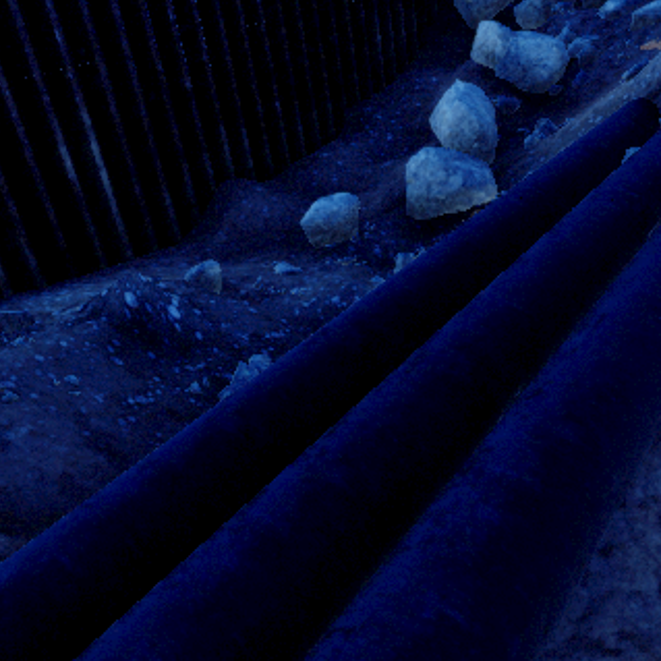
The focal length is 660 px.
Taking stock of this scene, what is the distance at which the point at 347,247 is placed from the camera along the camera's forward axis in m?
9.70

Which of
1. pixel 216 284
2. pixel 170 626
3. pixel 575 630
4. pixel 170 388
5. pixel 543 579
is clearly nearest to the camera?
pixel 170 626

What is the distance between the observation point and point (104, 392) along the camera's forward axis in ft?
18.8

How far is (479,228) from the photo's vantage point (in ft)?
20.3

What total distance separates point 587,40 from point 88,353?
1178cm

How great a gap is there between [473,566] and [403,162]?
414 inches

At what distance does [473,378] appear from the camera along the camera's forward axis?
392 centimetres

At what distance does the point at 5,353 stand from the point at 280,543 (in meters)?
3.94

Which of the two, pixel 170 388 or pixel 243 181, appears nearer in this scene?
pixel 170 388

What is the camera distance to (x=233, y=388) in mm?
6195

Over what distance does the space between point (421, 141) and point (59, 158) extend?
6.92 meters

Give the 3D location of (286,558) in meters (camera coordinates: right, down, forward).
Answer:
(-0.19, 0.96, 2.67)

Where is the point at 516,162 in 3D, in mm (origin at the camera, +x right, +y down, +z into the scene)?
(2830, -2505, 11296)

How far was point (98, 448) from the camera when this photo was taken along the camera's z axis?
5208 millimetres

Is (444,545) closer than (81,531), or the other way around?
(444,545)

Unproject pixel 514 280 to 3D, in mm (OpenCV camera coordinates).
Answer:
(1251, -303, 4891)

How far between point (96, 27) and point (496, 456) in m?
8.65

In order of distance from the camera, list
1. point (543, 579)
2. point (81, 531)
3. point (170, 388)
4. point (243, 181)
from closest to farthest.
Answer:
point (543, 579) < point (81, 531) < point (170, 388) < point (243, 181)

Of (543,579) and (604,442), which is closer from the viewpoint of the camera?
(543,579)

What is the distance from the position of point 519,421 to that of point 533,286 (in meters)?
1.76

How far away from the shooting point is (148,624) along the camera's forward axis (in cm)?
233

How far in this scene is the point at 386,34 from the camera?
1486cm

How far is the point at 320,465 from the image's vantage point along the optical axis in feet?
10.4
